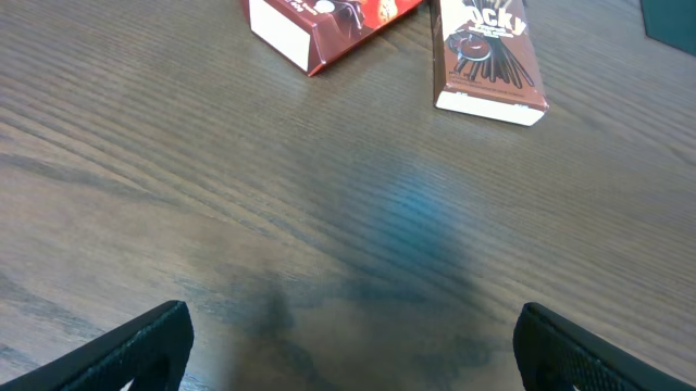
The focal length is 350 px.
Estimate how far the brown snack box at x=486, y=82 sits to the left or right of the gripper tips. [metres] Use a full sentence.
The off-center distance of the brown snack box at x=486, y=82 from the gripper centerline is 0.093 meters right.
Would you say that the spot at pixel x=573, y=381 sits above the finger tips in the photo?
No.
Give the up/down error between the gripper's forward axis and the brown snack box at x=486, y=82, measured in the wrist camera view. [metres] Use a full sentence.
In the gripper frame, the vertical correction needed to align with the brown snack box at x=486, y=82 is 0.037 meters up.
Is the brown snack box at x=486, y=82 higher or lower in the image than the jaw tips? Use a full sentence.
In the image, the brown snack box at x=486, y=82 appears higher than the jaw tips.
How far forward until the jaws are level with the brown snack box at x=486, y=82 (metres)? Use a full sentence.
The approach depth from the fingertips to the brown snack box at x=486, y=82 is about 0.179 meters.
